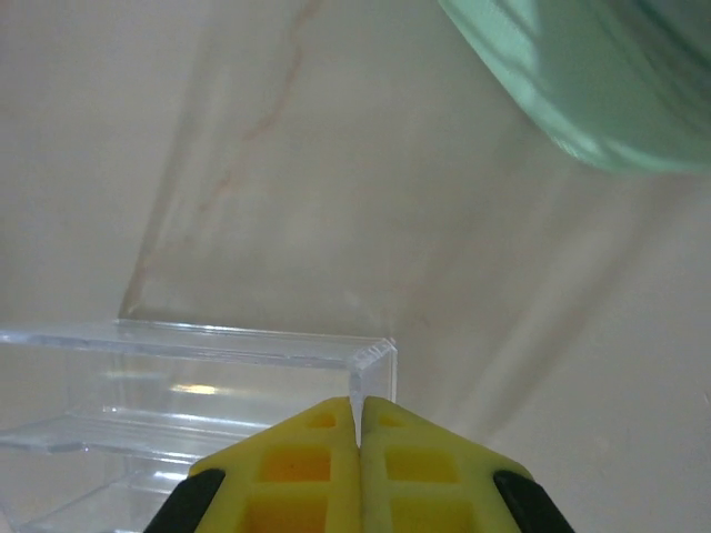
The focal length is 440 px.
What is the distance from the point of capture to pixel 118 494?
177 mm

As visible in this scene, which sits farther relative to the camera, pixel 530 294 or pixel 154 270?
pixel 154 270

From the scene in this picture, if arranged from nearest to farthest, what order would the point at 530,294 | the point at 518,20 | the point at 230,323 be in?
the point at 518,20 → the point at 530,294 → the point at 230,323

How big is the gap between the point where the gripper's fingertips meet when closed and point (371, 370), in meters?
0.048

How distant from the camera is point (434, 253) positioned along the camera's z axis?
0.136 m

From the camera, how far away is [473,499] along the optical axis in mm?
57

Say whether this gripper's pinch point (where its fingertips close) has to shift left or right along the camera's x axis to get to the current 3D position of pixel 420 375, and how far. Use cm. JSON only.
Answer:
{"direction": "right", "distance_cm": 2.1}

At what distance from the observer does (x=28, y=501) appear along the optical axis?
189 millimetres

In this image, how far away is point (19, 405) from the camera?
180mm

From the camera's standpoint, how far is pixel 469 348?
0.462 feet

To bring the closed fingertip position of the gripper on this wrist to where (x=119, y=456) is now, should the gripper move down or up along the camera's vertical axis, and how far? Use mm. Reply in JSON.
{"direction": "down", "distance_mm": 43}

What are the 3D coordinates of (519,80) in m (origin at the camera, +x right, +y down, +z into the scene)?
(0.044, -0.050, 0.116)

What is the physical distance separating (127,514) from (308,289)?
126 millimetres

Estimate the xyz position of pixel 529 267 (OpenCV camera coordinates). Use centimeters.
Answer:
(5.3, 0.0, 13.2)

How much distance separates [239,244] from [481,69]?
9.2 cm

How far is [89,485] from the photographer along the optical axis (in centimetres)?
18.1

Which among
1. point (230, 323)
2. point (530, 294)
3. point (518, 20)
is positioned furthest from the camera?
point (230, 323)

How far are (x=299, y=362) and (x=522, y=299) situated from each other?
0.074m

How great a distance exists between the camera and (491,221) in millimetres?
131

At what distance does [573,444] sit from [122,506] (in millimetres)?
175

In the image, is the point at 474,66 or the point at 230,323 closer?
the point at 474,66

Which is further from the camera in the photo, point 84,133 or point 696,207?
point 84,133

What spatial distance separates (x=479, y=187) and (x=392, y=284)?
4.0cm

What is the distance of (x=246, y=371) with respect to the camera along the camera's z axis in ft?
0.508

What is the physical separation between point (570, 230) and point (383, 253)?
56mm

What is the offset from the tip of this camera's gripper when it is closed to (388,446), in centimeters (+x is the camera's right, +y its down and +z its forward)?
(0.4, -0.5, -2.4)

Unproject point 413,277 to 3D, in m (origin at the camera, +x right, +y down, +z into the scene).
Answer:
(0.019, 0.003, 0.139)
